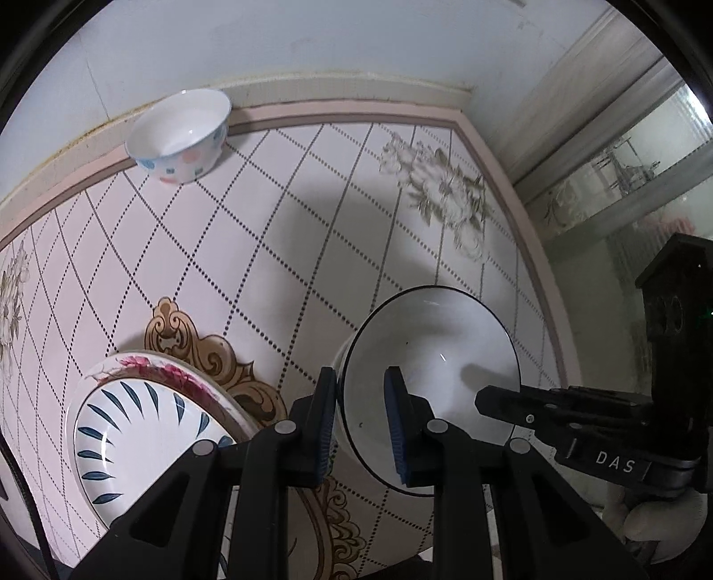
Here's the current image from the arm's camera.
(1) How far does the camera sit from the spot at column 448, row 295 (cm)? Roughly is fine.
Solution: 15 cm.
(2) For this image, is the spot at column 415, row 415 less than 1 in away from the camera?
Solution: No.
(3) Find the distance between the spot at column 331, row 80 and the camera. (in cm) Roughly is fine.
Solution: 27 cm.
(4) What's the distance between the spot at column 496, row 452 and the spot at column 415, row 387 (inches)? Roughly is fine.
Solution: 4 in.
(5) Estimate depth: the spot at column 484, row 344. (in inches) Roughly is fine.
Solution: 6 in.
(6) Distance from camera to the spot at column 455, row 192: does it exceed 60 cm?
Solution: No.
